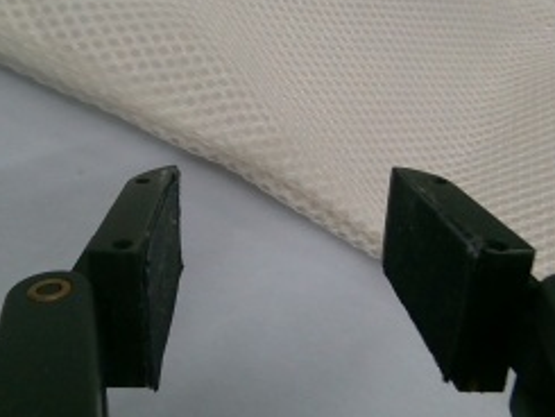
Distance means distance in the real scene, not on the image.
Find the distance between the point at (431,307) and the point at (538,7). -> 25.5 cm
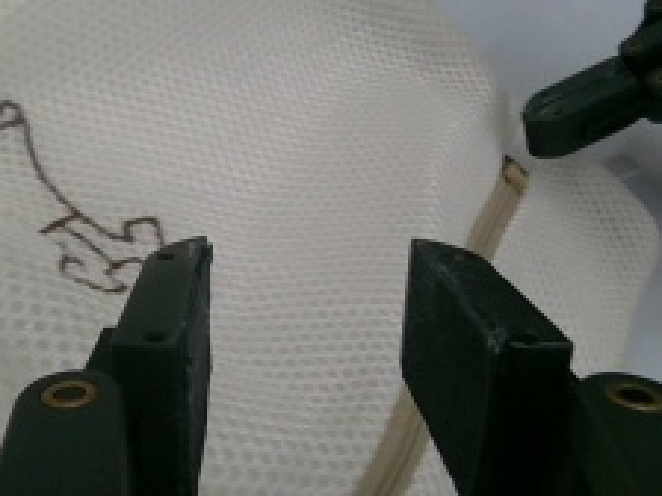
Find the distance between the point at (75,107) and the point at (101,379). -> 15.2 cm
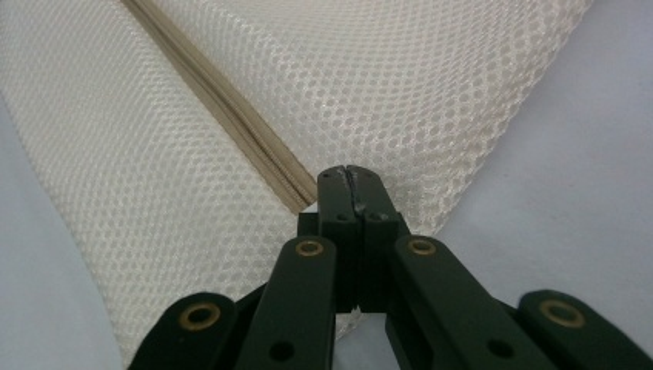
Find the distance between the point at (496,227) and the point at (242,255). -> 7.8 cm
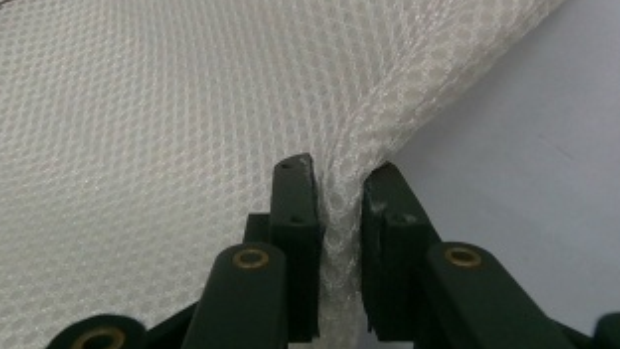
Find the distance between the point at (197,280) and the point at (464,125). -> 9.2 cm
